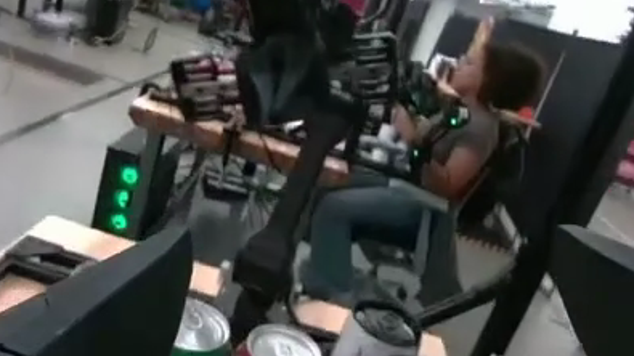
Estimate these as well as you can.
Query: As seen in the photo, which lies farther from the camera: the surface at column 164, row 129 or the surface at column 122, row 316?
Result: The surface at column 164, row 129, by depth.
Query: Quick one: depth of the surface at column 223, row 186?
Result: I'd estimate 2.79 m.
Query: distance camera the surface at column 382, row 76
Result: The depth is 0.42 m.
